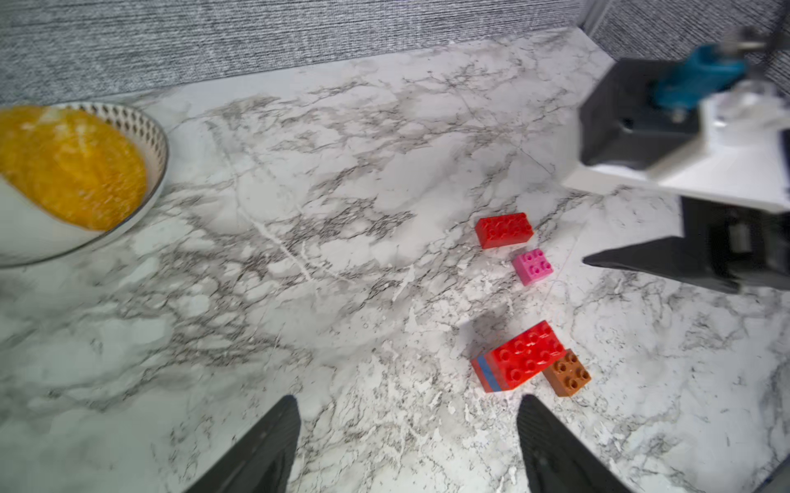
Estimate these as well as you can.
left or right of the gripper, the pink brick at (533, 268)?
right
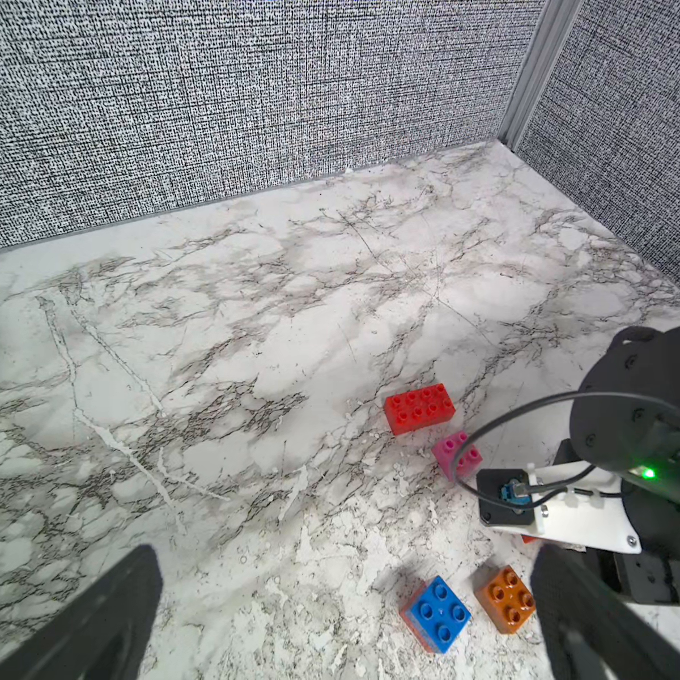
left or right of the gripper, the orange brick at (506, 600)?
right
